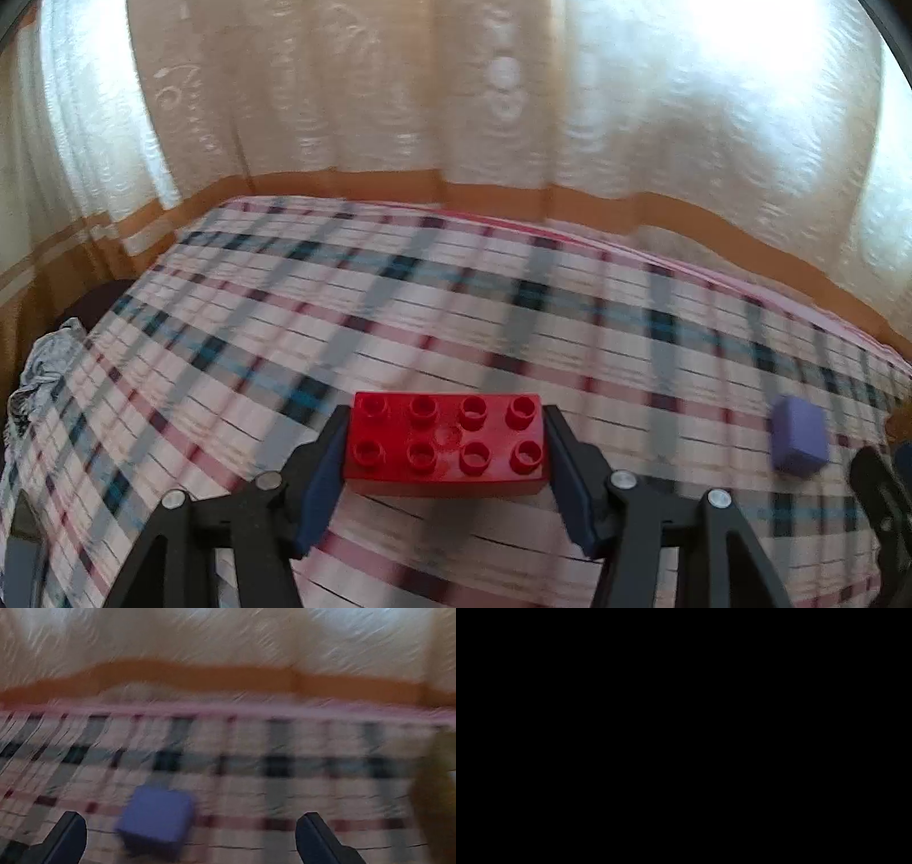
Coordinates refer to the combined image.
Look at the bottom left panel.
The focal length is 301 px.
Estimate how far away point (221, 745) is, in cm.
24.0
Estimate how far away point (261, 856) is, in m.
0.16
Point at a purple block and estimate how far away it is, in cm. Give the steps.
Position in the image: (157, 822)
Edges: (120, 816), (190, 829)
Size in the image = sqrt((190 - 120)^2 + (829 - 816)^2) = 71 px
Real size ≈ 4.2 cm
Distance from the camera = focal length * real size / size in the image = 301 * 4.2 / 71 = 17.8 cm
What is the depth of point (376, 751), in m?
0.21
